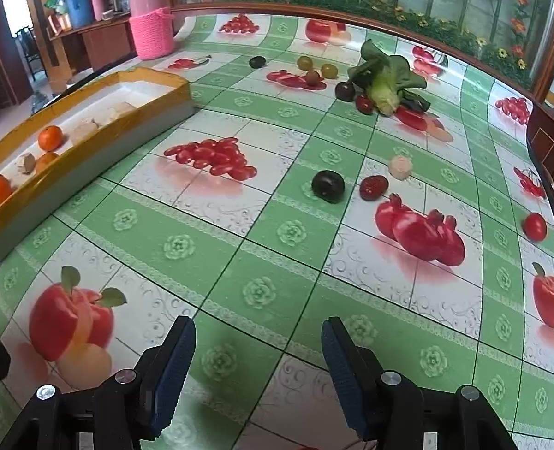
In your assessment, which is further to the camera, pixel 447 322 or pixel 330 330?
pixel 447 322

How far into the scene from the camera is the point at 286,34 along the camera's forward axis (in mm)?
472

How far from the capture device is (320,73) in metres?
0.394

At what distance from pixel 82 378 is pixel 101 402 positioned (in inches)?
4.43

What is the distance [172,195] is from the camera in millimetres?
221

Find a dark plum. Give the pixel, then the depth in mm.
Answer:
(328, 186), 214 mm

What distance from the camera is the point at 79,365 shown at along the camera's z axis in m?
0.131

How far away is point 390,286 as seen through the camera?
18.2cm

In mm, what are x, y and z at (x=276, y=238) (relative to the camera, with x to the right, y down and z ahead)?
(-1, 10, 201)

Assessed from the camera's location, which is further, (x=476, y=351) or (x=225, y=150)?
(x=225, y=150)

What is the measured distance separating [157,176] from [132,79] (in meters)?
0.215

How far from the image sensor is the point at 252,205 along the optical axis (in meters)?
0.218

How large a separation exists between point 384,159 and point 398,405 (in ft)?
0.813

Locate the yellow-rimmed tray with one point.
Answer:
(83,158)

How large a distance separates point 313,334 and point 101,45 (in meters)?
1.804

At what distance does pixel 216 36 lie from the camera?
0.507 meters

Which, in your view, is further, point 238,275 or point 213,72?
point 213,72

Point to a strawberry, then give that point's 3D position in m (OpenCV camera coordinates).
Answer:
[373, 188], at (0.080, -0.031, 0.223)

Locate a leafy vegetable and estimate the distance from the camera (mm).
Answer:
(385, 79), 313 mm

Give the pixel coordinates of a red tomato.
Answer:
(535,227)

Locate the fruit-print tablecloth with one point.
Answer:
(258, 241)

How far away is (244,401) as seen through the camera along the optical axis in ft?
0.430

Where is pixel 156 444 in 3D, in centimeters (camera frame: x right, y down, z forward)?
(-6.5, 12.0, 11.0)
